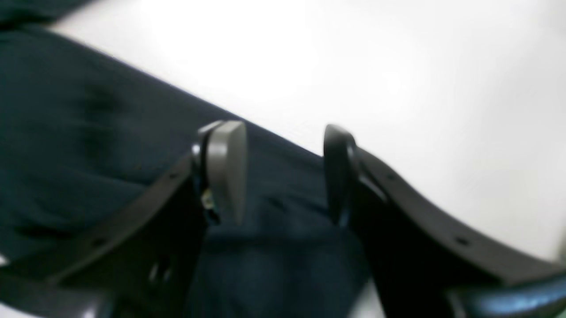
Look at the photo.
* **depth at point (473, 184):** 7.7 inches
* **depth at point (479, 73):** 7.4 inches
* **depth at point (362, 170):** 3.3 inches
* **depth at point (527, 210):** 7.9 inches
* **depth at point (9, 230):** 6.4 inches
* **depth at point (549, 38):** 7.6 inches
